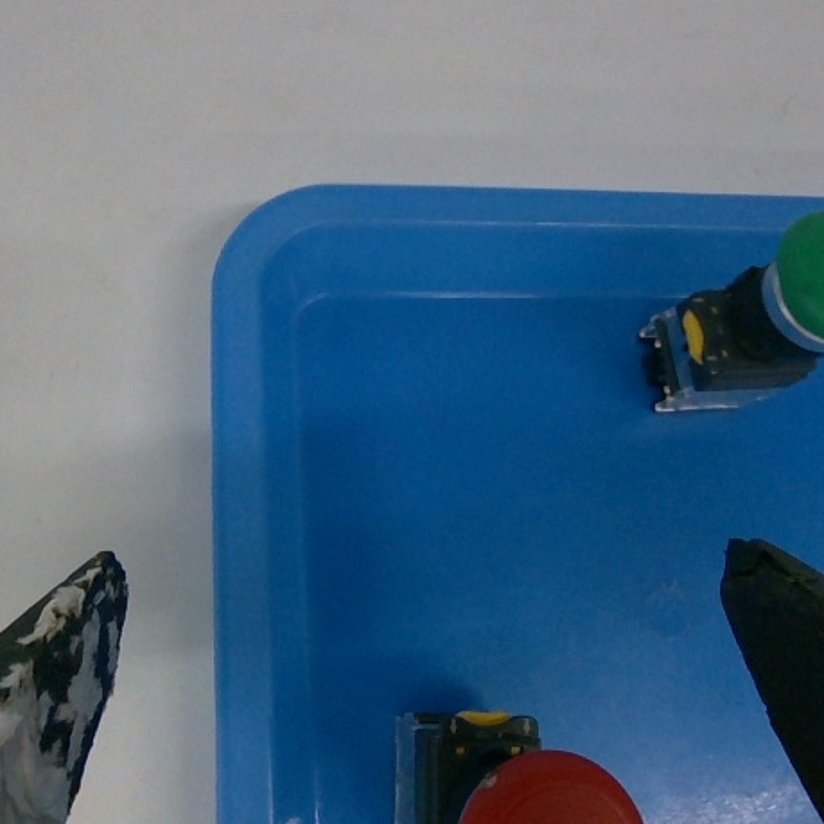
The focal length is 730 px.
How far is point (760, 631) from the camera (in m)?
0.093
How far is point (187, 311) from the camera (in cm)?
22.6
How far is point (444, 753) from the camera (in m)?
0.161
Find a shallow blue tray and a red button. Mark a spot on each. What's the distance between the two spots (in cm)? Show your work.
Shallow blue tray: pixel (465, 519), depth ≈ 21.8 cm
Red button: pixel (550, 787), depth ≈ 12.9 cm
Offset in the image plane ≈ 3.5 cm
Depth offset = 21.8 − 12.9 = 8.9 cm
Straight-line distance = √(offset in the image plane² + depth offset²) = √(3.5² + 8.9²) = 9.6 cm
